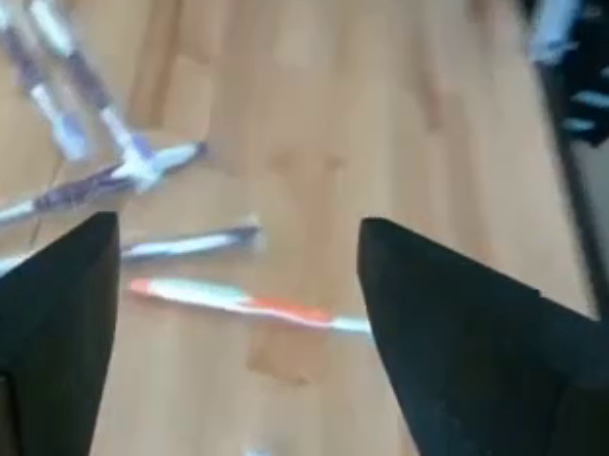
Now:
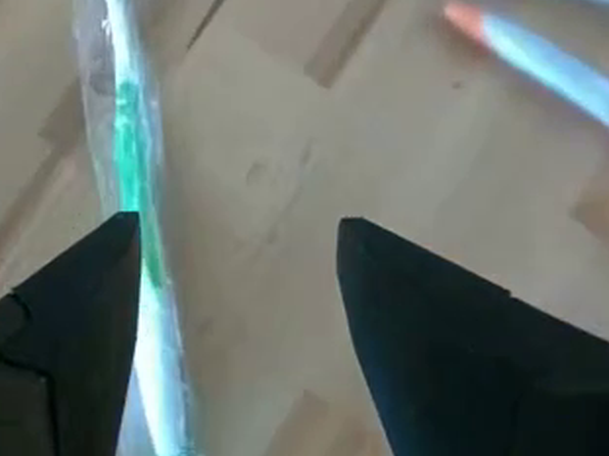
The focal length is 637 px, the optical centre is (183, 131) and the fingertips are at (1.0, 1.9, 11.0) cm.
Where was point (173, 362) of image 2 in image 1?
out of view
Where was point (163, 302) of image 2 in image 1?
out of view
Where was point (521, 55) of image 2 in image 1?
[178, 293]
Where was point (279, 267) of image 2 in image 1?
out of view
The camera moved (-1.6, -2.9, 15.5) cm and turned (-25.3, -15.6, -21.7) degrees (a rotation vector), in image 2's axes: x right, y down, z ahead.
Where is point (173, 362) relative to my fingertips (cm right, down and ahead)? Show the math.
In image 1: out of view, so can't triangulate
Estimated depth ≈ 18.8 cm
Right of the camera = (x - centre x) * depth / focal length = (173 - 183) * 18.8 / 637 = -0.3 cm
Down from the camera = (y - centre y) * depth / focal length = (362 - 131) * 18.8 / 637 = 6.8 cm
Offset = (right, down, depth) - fingertips = (-0.3, 6.8, 18.8) - (1.0, 1.9, 11.0) = (-1.3, 4.9, 7.8) cm
Between the fingers? no
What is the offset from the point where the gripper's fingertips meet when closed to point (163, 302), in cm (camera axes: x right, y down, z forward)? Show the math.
In image 1: out of view, so can't triangulate
Estimated depth ≈ 18.9 cm
Right of the camera = (x - centre x) * depth / focal length = (163 - 183) * 18.9 / 637 = -0.6 cm
Down from the camera = (y - centre y) * depth / focal length = (302 - 131) * 18.9 / 637 = 5.1 cm
Offset = (right, down, depth) - fingertips = (-0.6, 5.1, 18.9) - (1.0, 1.9, 11.0) = (-1.6, 3.2, 7.9) cm
Between the fingers? no
